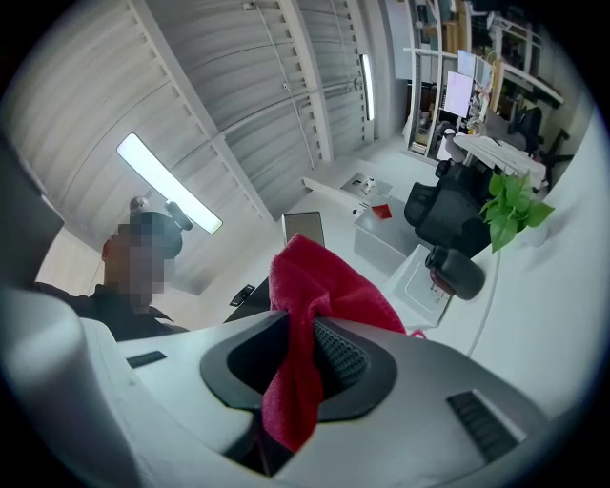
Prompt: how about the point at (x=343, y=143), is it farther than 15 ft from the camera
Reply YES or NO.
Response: NO

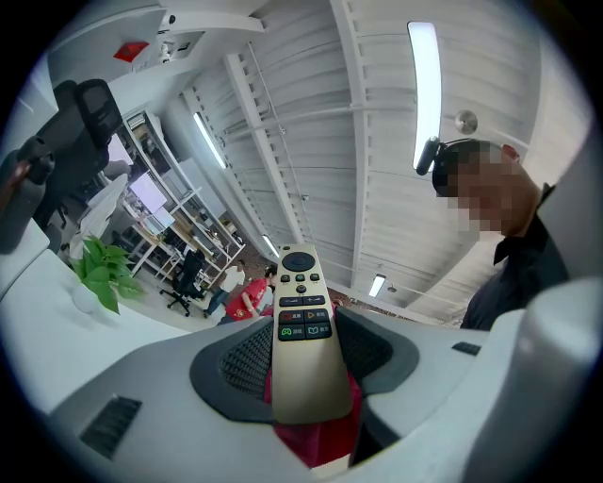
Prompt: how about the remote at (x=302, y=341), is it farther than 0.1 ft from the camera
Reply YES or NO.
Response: YES

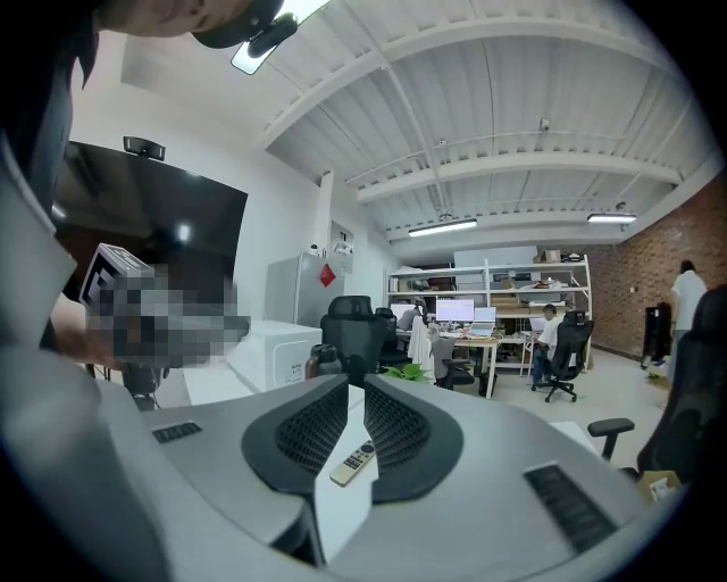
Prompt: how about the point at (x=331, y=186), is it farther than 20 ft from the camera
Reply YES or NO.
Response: NO

